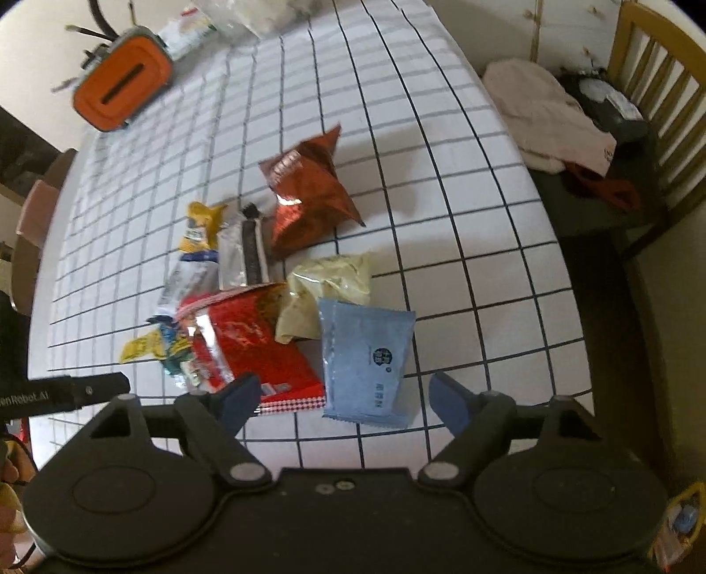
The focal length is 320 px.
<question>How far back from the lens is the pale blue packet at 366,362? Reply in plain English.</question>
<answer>The distance between the camera and the pale blue packet at 366,362 comes out to 0.199 meters.</answer>
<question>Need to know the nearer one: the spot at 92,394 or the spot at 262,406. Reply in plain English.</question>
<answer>Measured from the camera, the closer of the spot at 92,394 and the spot at 262,406 is the spot at 92,394.</answer>
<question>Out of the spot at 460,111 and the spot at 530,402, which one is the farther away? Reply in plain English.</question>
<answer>Seen from the camera, of the spot at 460,111 and the spot at 530,402 the further one is the spot at 460,111.</answer>
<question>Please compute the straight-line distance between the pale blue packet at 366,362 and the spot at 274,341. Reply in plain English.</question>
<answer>The pale blue packet at 366,362 and the spot at 274,341 sit about 0.061 meters from each other.</answer>
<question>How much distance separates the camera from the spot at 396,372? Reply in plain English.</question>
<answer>The spot at 396,372 lies at roughly 0.195 meters from the camera.</answer>
